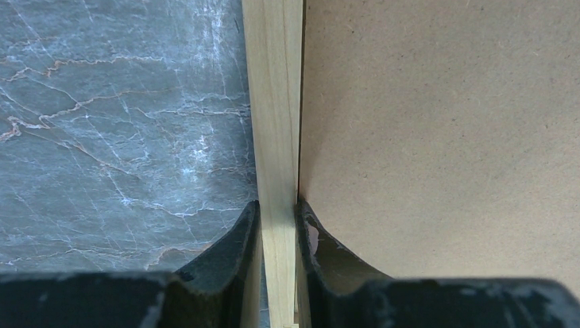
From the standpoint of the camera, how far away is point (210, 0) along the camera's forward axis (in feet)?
0.32

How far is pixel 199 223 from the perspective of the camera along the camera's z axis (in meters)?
0.17

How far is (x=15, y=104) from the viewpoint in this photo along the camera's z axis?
123 millimetres

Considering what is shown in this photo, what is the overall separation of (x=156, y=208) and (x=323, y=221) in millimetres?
81

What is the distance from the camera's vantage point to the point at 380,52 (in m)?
0.10

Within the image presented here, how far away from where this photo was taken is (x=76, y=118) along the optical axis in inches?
5.04

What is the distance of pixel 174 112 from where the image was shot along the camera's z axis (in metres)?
0.13

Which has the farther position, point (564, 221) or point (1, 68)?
point (564, 221)

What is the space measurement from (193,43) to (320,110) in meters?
0.05

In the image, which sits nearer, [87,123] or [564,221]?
[87,123]

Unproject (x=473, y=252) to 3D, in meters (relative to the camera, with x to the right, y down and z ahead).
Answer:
(0.094, 0.045, 0.177)

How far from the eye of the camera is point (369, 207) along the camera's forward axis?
0.15m

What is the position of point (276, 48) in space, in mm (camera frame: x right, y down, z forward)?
(-4, -34, 100)

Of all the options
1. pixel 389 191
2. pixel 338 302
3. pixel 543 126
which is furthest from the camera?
pixel 389 191

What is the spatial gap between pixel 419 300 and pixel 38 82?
0.14m

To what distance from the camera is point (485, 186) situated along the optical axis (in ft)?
0.47

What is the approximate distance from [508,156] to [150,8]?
5.33 inches

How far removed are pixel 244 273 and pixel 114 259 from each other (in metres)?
0.16

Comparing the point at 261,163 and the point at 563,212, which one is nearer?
the point at 261,163

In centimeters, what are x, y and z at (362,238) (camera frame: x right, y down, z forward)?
(3.6, 3.7, 17.0)

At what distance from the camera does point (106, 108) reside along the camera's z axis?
0.12m

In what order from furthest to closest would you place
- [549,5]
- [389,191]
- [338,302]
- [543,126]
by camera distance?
[389,191] > [543,126] > [549,5] > [338,302]

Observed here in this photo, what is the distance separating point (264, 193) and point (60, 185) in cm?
9.5
